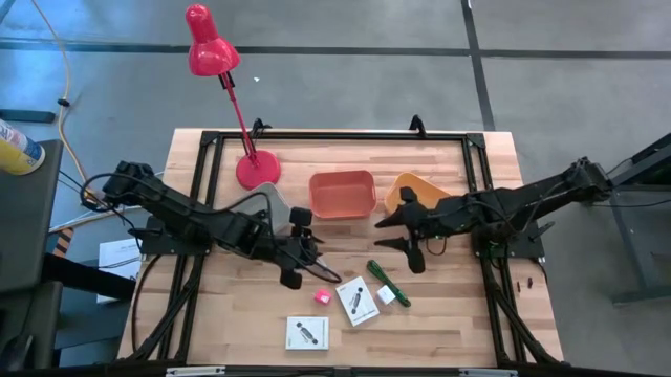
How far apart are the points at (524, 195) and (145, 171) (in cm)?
76.1
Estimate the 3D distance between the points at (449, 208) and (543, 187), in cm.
21.5
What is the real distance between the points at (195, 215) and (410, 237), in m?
0.443
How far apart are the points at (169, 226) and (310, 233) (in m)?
0.389
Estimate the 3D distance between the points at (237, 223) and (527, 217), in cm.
70.4
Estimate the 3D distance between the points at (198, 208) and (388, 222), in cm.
40.3
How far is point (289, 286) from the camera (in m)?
0.767
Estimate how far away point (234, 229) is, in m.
0.660
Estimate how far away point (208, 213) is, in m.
0.661
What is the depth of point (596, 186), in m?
0.667
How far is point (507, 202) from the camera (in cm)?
66.0
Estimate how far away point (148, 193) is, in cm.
63.3
